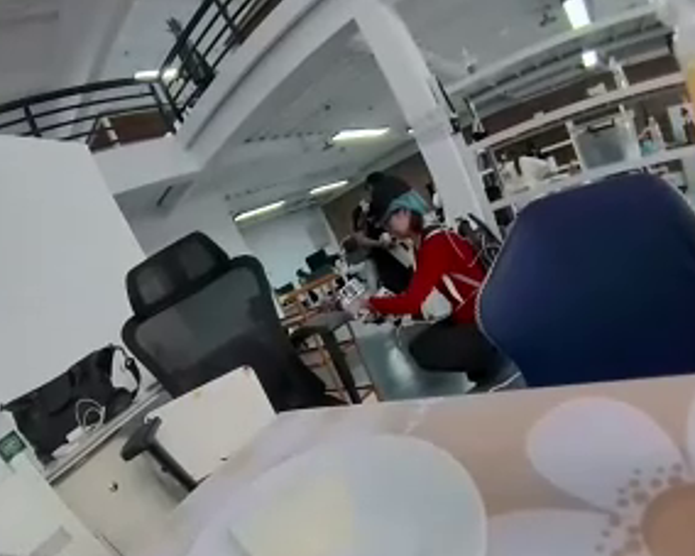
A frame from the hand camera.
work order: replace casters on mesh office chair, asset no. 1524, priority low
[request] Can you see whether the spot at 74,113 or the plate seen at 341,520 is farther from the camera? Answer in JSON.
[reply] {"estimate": "spot at 74,113"}
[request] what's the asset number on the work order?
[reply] asset no. 1524
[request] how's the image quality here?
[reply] it's rather soft and blurry, with the pale round thing in the foreground looking especially washed out.
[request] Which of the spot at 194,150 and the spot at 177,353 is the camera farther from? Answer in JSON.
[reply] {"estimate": "spot at 194,150"}
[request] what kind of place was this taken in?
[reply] it looks like a workshop or open office with desks, chairs, shelves and a railing up above.
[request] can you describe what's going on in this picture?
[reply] a tilted view over a flower-patterned tabletop shows a black mesh chair, a blue chair back, and a person in a red top crouching in a workshop-like room.
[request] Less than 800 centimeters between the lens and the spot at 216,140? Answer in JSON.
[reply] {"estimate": true}
